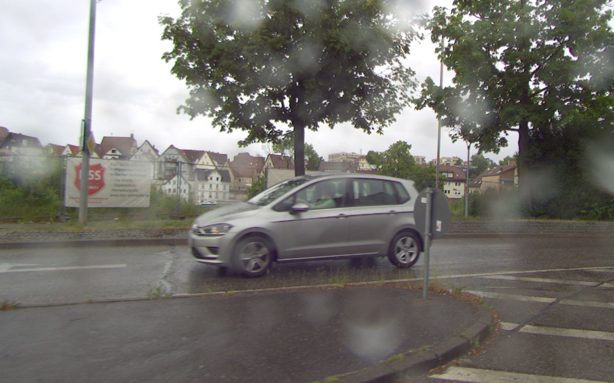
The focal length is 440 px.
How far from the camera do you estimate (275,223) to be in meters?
6.79

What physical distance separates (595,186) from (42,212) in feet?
60.0

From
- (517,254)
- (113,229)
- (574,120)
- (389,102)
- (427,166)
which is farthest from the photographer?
(427,166)

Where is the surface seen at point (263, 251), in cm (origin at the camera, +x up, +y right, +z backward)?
(-88, -65, -668)

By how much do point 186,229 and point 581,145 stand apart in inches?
551

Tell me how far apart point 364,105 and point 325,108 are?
1303 mm

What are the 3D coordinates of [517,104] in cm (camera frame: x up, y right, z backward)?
(304, 765, -1551)

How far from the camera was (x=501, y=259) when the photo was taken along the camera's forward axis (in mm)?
8298

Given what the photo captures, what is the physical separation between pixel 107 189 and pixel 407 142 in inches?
2646

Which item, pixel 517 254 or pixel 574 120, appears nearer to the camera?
pixel 517 254

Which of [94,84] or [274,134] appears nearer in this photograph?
[94,84]

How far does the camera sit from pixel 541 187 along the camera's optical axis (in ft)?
52.6

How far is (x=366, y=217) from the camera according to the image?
7.26m

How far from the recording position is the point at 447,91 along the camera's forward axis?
1725cm

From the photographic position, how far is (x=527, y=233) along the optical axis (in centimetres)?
1276

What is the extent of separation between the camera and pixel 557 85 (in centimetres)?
1583

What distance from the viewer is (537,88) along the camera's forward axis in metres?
16.1

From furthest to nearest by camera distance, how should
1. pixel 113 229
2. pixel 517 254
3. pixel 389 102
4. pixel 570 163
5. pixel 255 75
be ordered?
pixel 570 163 > pixel 389 102 > pixel 255 75 > pixel 113 229 > pixel 517 254

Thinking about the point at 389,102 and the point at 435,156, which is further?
the point at 435,156

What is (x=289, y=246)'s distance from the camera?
6.81m

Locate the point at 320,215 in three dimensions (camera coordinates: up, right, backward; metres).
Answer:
(-0.36, 0.23, -6.95)

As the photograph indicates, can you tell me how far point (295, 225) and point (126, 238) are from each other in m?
4.28

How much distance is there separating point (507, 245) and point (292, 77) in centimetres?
642
